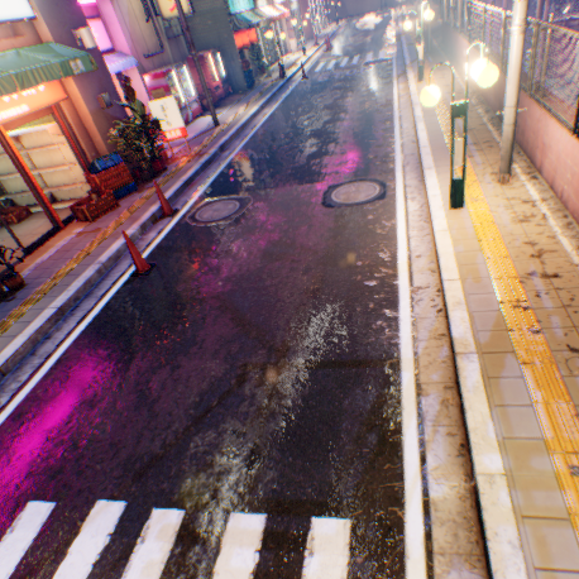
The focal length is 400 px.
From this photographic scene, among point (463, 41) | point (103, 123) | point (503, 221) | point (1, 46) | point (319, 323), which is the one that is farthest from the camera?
point (463, 41)

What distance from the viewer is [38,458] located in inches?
186

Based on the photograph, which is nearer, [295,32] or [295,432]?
[295,432]

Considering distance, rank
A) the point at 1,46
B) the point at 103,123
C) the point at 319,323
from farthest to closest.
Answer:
the point at 103,123
the point at 1,46
the point at 319,323

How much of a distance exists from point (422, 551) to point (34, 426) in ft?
15.5

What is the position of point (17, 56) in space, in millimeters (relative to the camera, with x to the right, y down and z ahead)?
(-5596, -4797, 9054)

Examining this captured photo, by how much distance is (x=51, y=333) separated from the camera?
22.6 feet

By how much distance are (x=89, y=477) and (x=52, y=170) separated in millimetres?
9439

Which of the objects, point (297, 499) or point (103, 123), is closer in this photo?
point (297, 499)

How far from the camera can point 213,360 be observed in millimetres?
5408

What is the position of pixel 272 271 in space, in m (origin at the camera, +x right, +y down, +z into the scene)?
(-0.27, -0.29, 6.94)

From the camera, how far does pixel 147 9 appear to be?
16.7 meters

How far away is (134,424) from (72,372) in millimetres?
1713

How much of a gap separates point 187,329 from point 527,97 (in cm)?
731

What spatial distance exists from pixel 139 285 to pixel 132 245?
0.74 metres

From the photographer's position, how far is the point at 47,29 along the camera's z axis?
998 centimetres

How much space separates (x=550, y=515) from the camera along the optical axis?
9.13ft

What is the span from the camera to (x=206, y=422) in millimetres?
4567

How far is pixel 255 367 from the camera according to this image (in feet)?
16.8

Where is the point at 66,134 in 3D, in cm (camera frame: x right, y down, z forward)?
(-553, -384, 1075)

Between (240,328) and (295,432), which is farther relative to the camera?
(240,328)

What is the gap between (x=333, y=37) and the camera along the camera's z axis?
3961 cm

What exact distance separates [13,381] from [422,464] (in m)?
5.73
